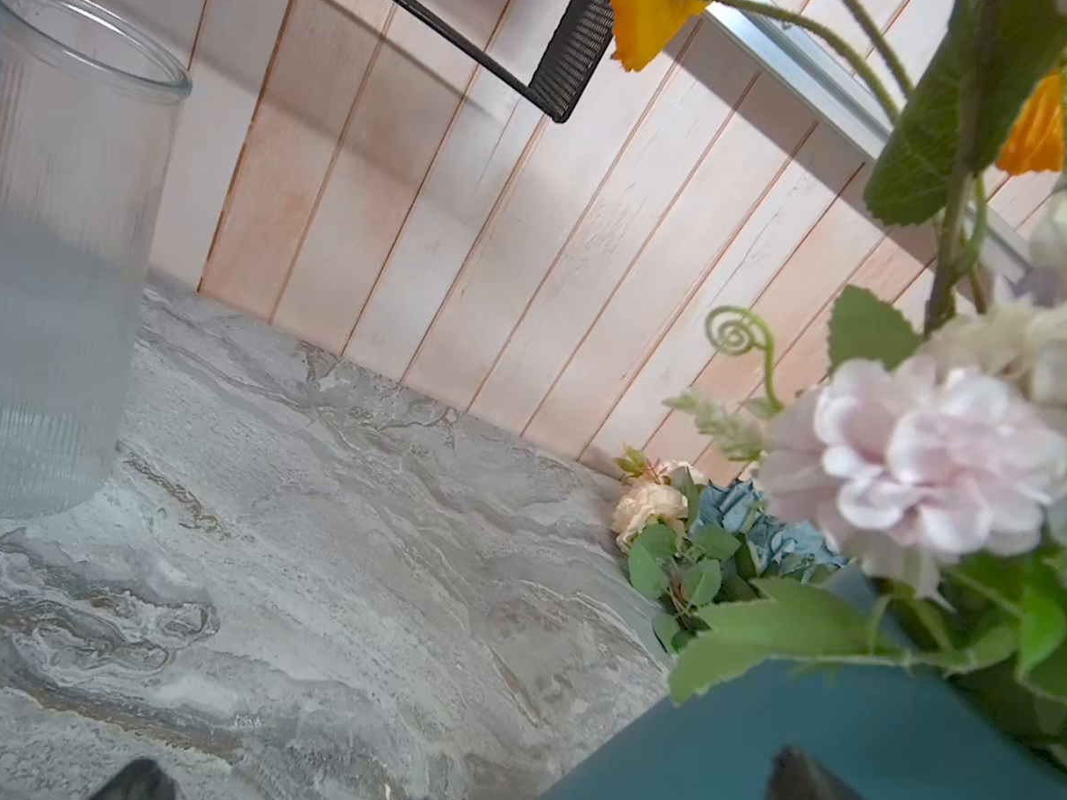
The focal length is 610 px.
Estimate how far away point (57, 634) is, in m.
0.263
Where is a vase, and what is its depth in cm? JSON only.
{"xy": [75, 90], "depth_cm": 20.2}
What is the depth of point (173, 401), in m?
0.399
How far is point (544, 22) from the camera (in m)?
0.471
